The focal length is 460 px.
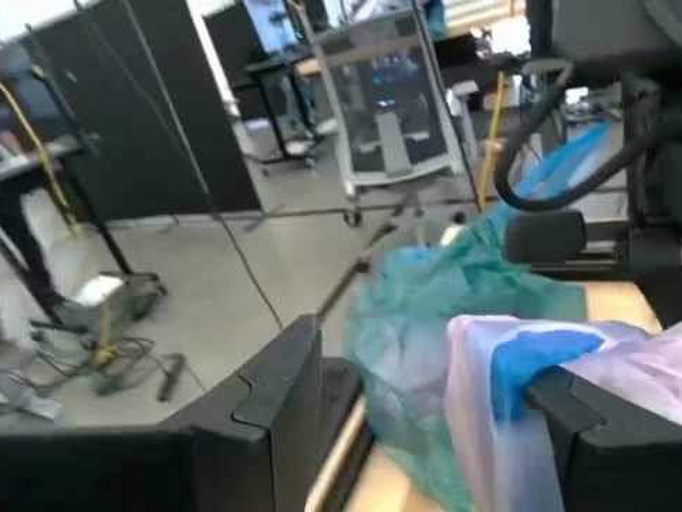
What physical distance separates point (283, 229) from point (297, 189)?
0.68 m

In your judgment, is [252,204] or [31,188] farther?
[252,204]

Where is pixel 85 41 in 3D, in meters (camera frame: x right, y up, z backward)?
(-1.680, 1.410, -3.063)

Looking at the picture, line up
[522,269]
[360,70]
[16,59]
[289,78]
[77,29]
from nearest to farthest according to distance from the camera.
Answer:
[522,269] < [360,70] < [16,59] < [77,29] < [289,78]

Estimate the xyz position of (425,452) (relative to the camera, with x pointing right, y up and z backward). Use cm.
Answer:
(8.0, -18.6, -43.0)

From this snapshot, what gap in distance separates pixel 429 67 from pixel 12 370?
2308 mm

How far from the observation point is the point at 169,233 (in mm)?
3622

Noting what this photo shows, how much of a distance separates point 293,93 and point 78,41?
1.58m

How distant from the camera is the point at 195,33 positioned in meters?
2.86

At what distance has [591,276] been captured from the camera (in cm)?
62.9

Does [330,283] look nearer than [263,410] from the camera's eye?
No

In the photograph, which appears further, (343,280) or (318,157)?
(318,157)

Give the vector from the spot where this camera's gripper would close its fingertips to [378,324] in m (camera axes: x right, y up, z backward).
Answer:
(0.028, -0.055, -0.392)

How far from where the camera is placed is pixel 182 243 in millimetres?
3369

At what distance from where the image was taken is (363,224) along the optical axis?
9.164ft

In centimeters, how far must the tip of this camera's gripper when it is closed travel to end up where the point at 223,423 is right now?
5.8

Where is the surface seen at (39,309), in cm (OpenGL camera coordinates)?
(-173.9, -30.7, -267.5)

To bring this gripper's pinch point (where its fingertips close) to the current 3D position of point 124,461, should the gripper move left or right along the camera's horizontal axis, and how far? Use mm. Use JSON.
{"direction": "left", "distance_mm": 29}

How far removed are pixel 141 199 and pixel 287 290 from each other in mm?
1838

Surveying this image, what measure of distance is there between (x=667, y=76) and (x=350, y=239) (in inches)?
96.67

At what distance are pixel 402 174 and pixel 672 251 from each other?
67.42 inches

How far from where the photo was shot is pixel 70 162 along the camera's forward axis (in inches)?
91.07

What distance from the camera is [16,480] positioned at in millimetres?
34

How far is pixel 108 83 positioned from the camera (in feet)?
10.38

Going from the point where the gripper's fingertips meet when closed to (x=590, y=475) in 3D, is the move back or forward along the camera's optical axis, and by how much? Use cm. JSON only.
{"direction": "back", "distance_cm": 5.3}

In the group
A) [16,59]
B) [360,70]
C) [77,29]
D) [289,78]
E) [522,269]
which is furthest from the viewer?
[289,78]

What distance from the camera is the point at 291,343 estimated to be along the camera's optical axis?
0.286 ft
